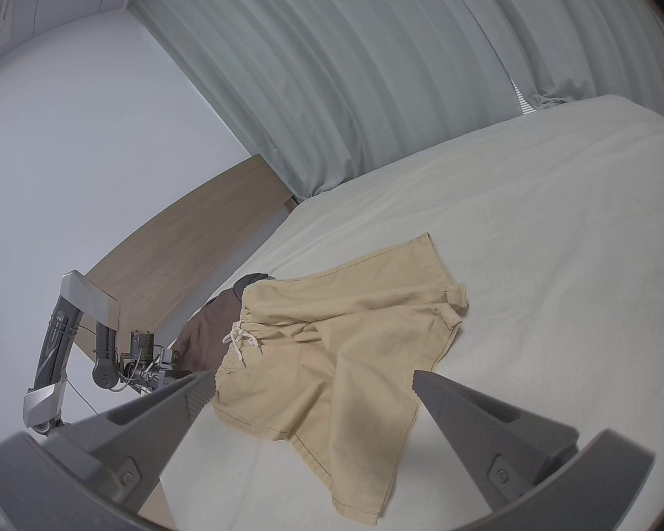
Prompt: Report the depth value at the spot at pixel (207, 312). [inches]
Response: The camera is 22.0 in from the spot at pixel (207, 312).

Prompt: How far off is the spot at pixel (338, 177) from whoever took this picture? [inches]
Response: It's about 49.4 in away.

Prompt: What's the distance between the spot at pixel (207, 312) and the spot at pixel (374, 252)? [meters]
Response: My estimate is 0.500 m.

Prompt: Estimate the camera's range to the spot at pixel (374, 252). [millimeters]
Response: That's 453 mm.

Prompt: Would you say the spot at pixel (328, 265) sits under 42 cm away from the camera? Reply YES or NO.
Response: NO.

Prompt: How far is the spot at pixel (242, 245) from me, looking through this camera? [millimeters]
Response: 1161 mm.

